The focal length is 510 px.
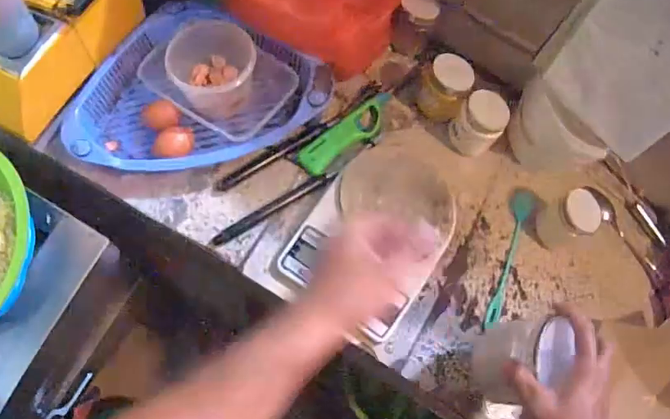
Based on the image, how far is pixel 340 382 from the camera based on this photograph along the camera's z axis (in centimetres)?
84.1

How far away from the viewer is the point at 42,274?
533 mm

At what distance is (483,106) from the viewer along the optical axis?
66.9 cm

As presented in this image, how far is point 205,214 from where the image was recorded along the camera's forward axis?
577 millimetres

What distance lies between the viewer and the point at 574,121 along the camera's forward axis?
55.0 cm

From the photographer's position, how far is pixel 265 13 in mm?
529

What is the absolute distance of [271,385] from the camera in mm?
340

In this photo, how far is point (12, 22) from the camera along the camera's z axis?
0.44m
